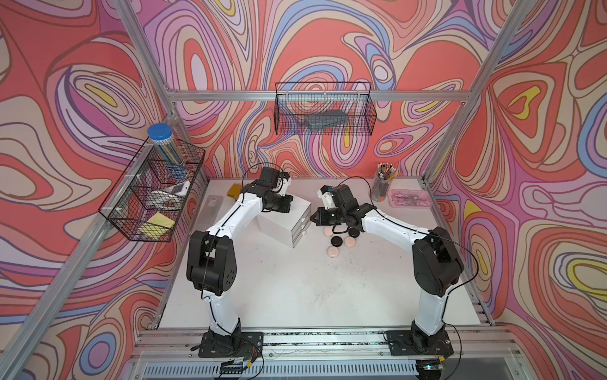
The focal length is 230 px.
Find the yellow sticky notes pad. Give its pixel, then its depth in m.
(155, 227), 0.644 m
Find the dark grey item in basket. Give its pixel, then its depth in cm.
(336, 117), 89.5 cm
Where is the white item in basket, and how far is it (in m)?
(180, 189), 0.743 m
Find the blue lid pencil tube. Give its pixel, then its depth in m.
(162, 135), 0.710 m
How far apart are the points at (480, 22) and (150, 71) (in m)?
1.123
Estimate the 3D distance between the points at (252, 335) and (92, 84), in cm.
85.1
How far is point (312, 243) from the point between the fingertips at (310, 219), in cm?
12.9
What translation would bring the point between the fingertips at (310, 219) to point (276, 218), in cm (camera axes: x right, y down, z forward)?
-13.2, -0.3, -1.8
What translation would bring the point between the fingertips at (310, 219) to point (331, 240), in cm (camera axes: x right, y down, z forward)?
9.0, 9.7, 7.2
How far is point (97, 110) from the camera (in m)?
0.624
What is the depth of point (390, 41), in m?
0.799
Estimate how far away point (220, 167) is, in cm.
120.7
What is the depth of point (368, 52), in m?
0.827
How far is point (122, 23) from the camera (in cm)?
71.1
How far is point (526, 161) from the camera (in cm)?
69.8
